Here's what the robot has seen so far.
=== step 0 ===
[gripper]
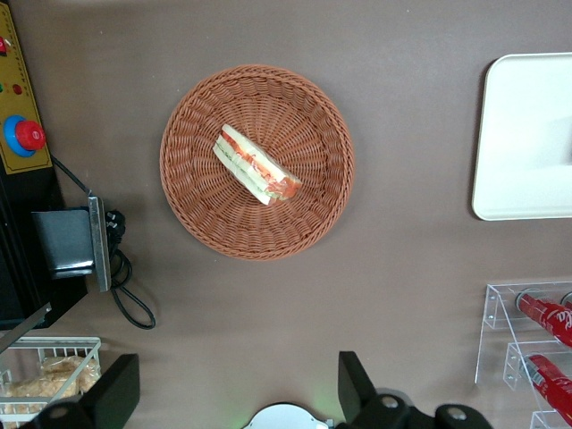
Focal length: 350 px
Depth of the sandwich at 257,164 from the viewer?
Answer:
about 47.0 centimeters
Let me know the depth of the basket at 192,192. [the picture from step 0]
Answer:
about 56.4 centimeters
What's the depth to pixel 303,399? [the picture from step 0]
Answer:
about 70.5 centimeters
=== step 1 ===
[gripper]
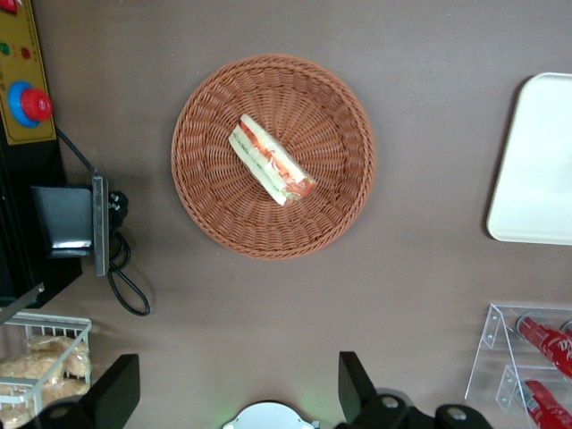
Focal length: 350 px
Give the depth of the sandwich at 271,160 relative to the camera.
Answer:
about 44.9 centimeters
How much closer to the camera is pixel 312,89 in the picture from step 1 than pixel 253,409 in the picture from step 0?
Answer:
21.6 centimeters
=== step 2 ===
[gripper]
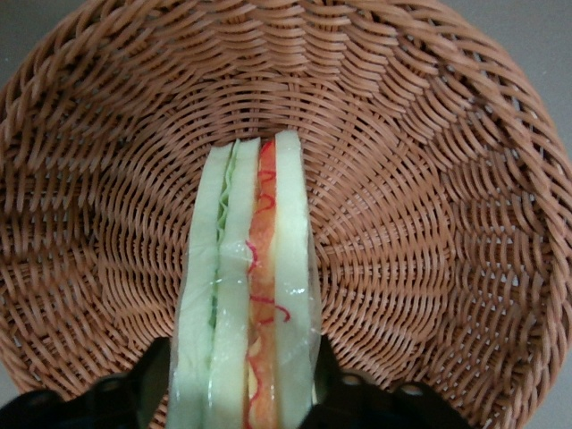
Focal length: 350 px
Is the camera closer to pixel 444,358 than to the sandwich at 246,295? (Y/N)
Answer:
N
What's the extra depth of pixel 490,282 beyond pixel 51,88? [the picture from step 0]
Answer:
about 10.6 centimeters
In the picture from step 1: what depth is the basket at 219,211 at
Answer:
about 55.4 centimeters
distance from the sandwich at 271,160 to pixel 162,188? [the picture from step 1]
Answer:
about 21.8 centimeters
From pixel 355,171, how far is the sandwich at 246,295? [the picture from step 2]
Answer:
about 9.7 centimeters
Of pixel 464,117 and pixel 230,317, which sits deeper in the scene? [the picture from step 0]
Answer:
pixel 230,317
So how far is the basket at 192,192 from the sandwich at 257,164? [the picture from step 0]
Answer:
about 15.0 centimeters
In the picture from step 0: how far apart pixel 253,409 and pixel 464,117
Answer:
about 68.0 centimeters
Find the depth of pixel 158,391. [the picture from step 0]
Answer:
about 69.3 centimeters
